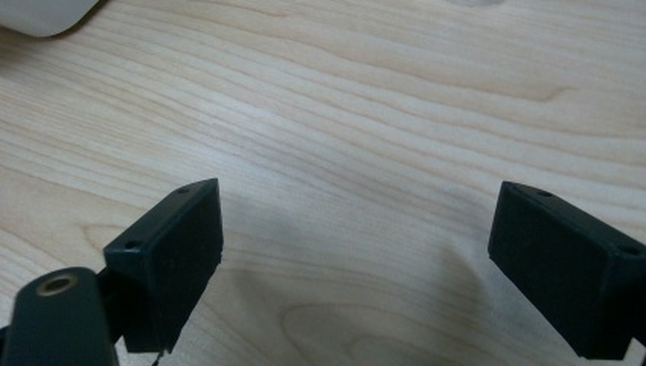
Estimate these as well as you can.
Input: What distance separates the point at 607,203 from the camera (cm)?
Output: Estimated at 11.7 cm.
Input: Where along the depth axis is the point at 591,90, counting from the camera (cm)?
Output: Roughly 14.1 cm from the viewpoint.
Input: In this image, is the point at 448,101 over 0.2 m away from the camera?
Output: No
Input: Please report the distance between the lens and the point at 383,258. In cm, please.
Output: I'd estimate 10.9 cm.
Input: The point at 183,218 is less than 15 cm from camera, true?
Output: Yes
